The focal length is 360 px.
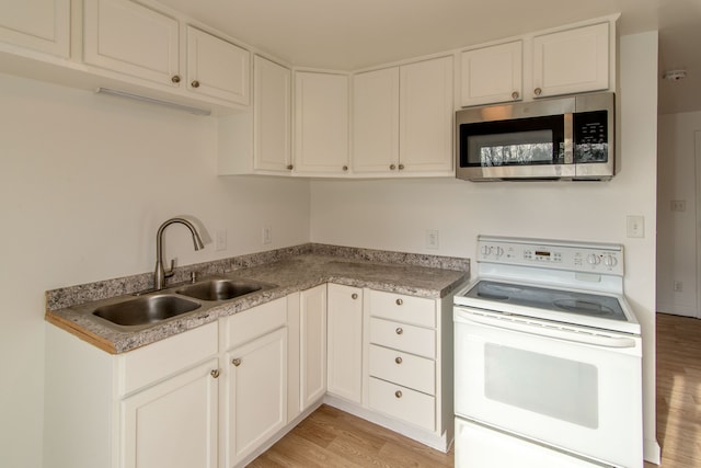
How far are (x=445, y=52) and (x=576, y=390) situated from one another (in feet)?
6.09

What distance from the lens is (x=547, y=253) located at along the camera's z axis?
2.06 m

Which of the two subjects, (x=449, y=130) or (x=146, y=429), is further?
(x=449, y=130)

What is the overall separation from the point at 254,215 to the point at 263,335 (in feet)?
3.26

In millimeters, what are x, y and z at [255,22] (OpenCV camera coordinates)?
(-470, -1050, 1804)

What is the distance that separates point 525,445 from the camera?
1670 mm

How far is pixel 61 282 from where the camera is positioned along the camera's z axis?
1581mm

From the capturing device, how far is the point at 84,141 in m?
1.63

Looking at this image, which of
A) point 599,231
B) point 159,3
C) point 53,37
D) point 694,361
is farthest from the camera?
point 694,361

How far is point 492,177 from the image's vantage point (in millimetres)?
1888

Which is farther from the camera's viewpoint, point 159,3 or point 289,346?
point 289,346

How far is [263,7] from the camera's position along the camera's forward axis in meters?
1.66

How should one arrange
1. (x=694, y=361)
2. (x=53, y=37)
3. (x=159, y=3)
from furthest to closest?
1. (x=694, y=361)
2. (x=159, y=3)
3. (x=53, y=37)

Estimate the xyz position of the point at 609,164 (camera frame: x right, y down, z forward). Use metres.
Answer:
(1.16, -0.31, 1.63)

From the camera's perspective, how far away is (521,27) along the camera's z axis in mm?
1828

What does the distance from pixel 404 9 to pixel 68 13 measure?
134 cm

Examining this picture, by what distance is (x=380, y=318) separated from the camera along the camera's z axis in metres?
2.09

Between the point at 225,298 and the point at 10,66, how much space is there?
136 centimetres

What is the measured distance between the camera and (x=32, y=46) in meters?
1.24

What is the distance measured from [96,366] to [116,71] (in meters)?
1.13

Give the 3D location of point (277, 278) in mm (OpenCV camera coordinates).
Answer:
(-429, 265, 2141)

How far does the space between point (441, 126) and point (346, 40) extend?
716 mm

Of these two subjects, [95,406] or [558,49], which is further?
[558,49]
